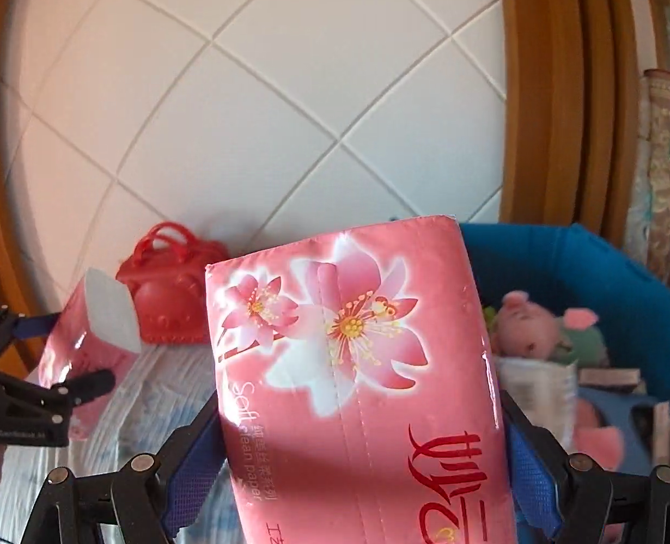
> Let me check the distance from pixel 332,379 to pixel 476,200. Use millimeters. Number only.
904
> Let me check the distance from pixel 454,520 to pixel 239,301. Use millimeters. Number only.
95
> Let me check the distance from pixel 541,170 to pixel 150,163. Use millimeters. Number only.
1002
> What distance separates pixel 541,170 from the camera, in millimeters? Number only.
737
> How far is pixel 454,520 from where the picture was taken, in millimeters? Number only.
73
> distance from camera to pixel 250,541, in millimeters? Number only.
80
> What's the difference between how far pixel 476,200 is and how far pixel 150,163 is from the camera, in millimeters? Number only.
141
